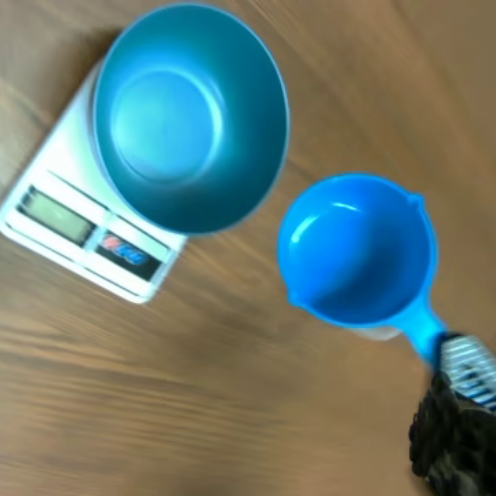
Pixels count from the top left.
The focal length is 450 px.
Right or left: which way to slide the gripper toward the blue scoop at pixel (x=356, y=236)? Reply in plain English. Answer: Hmm, right.
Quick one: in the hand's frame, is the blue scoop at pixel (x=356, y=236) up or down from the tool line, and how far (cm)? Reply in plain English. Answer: It's 4.3 cm down.
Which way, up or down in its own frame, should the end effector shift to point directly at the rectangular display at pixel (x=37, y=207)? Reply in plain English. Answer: It's down in the gripper's frame.
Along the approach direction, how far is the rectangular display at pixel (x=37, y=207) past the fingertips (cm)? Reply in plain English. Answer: The rectangular display at pixel (x=37, y=207): 26.8 cm.
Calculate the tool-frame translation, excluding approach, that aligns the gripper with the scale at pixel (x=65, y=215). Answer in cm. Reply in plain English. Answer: Go 12.3 cm left and 6.7 cm down.
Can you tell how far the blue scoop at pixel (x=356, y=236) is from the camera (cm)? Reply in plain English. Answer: Roughly 27.9 cm from the viewpoint.
